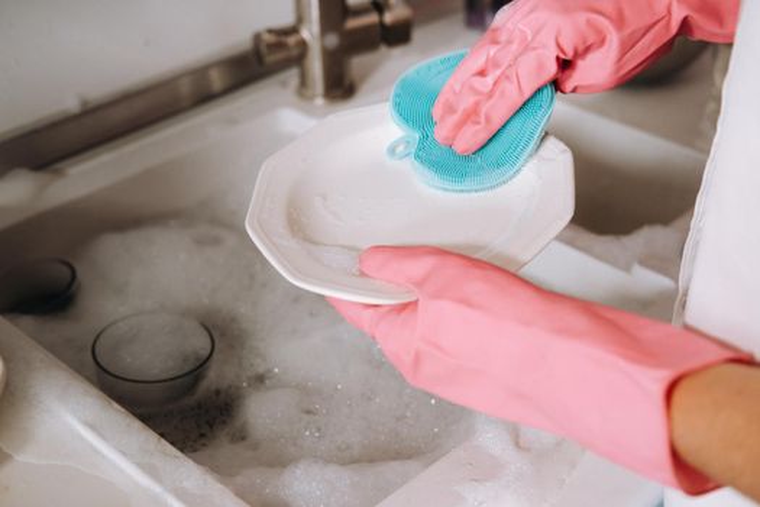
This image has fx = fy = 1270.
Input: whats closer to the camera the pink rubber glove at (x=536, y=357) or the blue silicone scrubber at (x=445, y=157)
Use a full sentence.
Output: Of the blue silicone scrubber at (x=445, y=157) and the pink rubber glove at (x=536, y=357), the one nearer the lens is the pink rubber glove.
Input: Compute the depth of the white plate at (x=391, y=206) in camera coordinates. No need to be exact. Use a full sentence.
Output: The white plate at (x=391, y=206) is at a depth of 35 inches.
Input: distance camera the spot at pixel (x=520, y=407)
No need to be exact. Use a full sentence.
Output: The photo places the spot at pixel (x=520, y=407) at a depth of 28 inches.
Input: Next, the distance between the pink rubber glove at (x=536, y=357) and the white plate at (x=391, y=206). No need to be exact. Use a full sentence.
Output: The white plate at (x=391, y=206) lies at a distance from the pink rubber glove at (x=536, y=357) of about 9 inches.
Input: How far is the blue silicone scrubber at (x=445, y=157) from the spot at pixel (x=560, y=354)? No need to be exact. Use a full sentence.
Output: The segment joining the blue silicone scrubber at (x=445, y=157) and the spot at pixel (x=560, y=354) has a length of 10 inches.
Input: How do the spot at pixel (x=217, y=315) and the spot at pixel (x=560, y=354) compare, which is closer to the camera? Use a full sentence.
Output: Comparing how far the spot at pixel (x=217, y=315) and the spot at pixel (x=560, y=354) are from the camera, the nearer is the spot at pixel (x=560, y=354).
